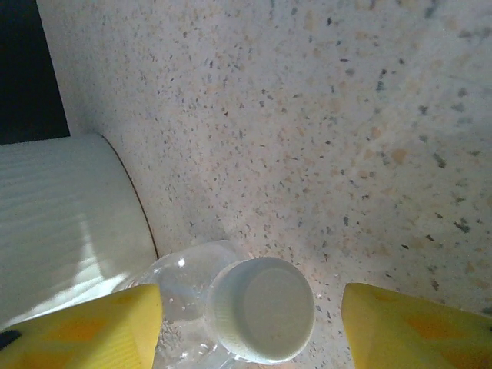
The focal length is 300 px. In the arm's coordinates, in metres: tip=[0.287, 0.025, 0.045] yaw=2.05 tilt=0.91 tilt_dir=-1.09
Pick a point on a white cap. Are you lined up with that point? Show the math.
White cap: at (263, 307)
Spot straight below the gripper: (251, 299)
Gap right in the image ≈ 0.006 m
Gap up in the image ≈ 0.000 m
Image right, in the arm's axes = (cos(yaw), sin(yaw)) = (cos(2.05), sin(2.05)) = (-0.461, 0.887)
Image up, in the arm's axes = (-sin(yaw), cos(yaw)) = (-0.887, -0.461)
Move = gap right · image right + gap up · image up = 0.006 · (-0.461, 0.887) + 0.000 · (-0.887, -0.461) = (-0.003, 0.005) m
Goal = tip + move = (0.287, 0.025) + (-0.003, 0.005) = (0.284, 0.030) m
Length of the move = √((-0.003)² + 0.005²) = 0.006 m
Lined up (within 0.02 m)? 0.006 < 0.02, so yes
